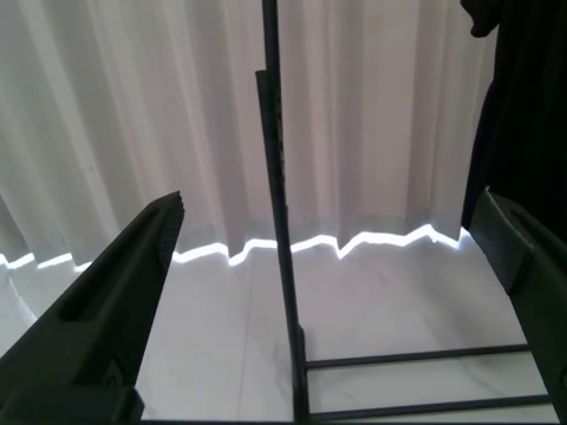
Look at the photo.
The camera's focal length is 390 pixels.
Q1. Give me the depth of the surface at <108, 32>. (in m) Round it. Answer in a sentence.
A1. It's roughly 1.11 meters from the lens.

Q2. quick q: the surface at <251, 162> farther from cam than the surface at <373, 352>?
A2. yes

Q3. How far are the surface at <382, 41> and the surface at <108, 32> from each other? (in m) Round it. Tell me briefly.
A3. roughly 0.80 meters

